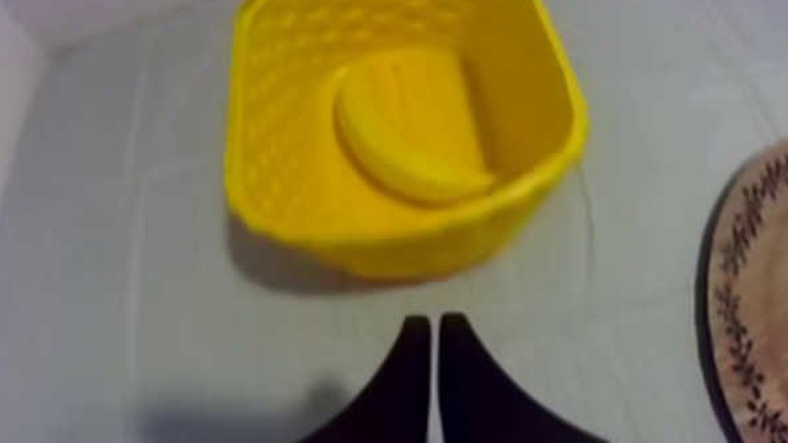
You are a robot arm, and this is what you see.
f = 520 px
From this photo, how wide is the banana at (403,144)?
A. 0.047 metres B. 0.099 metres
B. 0.099 metres
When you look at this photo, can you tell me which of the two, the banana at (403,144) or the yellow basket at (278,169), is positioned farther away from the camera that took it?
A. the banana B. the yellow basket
A. the banana
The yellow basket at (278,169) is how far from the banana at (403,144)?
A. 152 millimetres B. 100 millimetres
B. 100 millimetres
